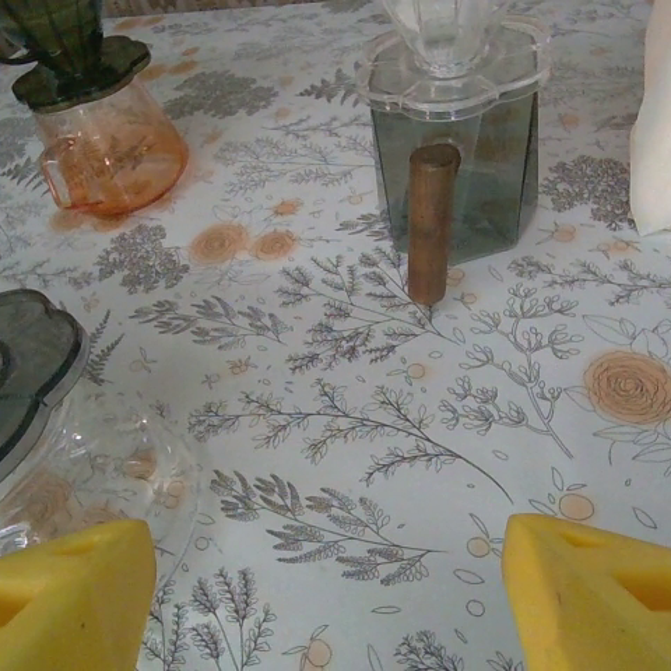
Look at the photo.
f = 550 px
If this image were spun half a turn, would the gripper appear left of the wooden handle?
no
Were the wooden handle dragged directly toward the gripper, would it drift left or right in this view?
left
